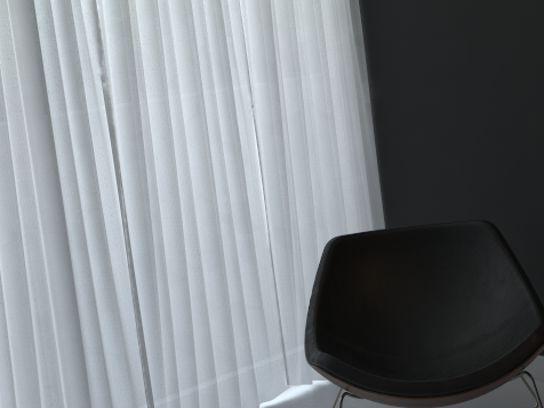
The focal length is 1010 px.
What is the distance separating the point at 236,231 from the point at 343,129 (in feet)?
2.13

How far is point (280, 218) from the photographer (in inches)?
157

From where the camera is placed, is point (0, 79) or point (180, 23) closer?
point (0, 79)

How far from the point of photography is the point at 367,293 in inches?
139

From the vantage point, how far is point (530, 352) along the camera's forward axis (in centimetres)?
293

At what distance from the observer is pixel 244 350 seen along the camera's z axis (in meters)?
3.93

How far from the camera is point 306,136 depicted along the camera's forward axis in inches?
158

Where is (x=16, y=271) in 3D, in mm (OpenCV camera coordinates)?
(-814, 211, 3341)

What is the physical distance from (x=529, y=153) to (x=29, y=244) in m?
1.79

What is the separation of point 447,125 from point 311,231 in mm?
691

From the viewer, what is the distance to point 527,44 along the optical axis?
356cm

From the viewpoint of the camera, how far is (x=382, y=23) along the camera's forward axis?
4.12m

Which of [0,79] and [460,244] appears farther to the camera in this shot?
[460,244]

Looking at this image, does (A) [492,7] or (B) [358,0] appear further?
(B) [358,0]

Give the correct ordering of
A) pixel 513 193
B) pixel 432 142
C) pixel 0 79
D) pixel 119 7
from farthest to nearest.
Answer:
1. pixel 432 142
2. pixel 513 193
3. pixel 119 7
4. pixel 0 79

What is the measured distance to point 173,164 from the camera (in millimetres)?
3650

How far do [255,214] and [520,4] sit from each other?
128 cm

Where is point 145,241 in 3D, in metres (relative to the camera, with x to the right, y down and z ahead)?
(-0.44, 0.13, 3.61)

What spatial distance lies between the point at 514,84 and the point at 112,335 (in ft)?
5.55

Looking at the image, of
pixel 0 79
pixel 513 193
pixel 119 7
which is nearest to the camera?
pixel 0 79

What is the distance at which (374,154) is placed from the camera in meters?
4.30

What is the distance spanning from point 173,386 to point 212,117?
99 cm

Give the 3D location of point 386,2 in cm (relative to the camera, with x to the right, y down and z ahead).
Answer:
(47, -83, 408)
